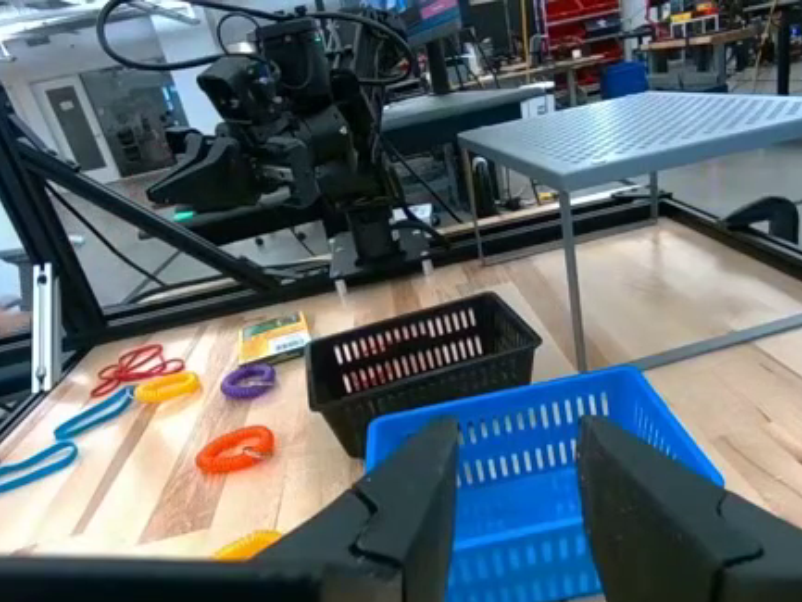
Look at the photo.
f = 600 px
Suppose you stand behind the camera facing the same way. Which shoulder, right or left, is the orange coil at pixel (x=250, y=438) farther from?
Right
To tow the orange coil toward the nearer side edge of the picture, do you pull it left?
Yes
